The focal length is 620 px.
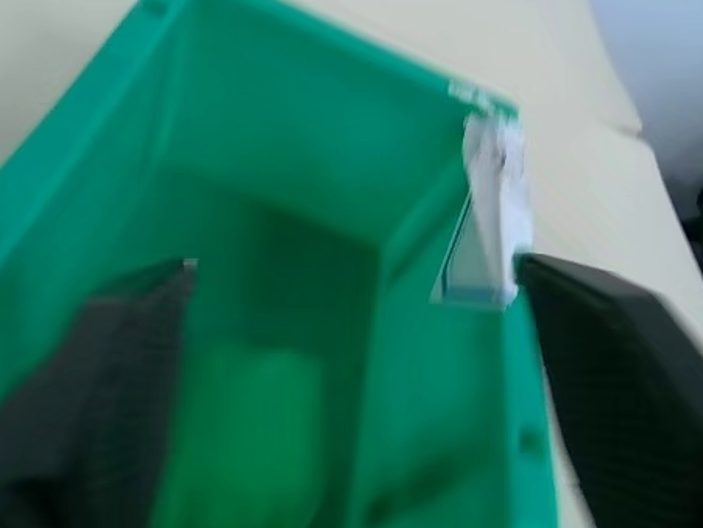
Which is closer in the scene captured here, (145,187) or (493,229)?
(493,229)

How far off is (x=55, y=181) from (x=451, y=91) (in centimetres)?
12.4

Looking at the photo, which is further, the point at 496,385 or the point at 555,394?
the point at 496,385

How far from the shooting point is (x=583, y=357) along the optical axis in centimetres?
8.0

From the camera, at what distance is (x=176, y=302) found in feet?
0.29

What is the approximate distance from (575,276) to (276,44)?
138 millimetres

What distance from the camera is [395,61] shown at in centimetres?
19.1

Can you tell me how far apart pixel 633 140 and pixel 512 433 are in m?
0.36

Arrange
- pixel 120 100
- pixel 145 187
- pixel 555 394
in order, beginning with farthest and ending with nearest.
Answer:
pixel 145 187 → pixel 120 100 → pixel 555 394

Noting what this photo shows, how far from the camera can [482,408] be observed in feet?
0.50

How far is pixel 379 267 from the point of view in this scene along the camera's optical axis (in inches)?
9.79

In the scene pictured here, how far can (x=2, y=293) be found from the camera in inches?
4.51

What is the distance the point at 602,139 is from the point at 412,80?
10.88 inches

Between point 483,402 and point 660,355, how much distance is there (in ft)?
0.29

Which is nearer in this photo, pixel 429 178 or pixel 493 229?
pixel 493 229

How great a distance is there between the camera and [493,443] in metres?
0.14

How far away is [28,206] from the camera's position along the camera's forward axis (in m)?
0.12

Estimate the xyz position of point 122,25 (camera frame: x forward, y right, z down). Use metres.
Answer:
(0.161, -0.063, -0.065)

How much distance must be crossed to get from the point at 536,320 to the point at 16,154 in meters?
0.11

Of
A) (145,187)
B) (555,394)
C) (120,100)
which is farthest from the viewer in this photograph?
(145,187)

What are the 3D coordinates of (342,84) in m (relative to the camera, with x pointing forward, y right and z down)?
(0.198, -0.003, -0.059)

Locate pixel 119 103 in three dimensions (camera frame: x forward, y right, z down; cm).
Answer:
(15.0, -5.8, -4.0)

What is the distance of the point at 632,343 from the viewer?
7.0cm
